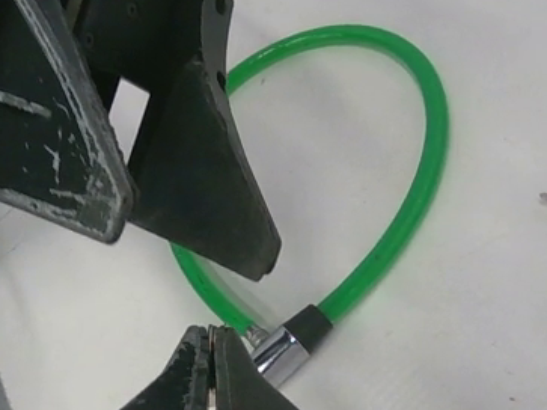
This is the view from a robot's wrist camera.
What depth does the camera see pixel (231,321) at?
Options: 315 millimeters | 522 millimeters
315 millimeters

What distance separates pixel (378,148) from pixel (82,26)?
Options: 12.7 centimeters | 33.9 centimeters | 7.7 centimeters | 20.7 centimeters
20.7 centimeters

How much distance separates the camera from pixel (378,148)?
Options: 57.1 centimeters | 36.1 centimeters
36.1 centimeters

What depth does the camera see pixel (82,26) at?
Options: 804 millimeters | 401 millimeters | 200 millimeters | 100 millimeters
200 millimeters

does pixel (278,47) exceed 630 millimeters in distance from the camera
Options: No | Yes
No

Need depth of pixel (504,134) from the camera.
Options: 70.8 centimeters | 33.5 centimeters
33.5 centimeters

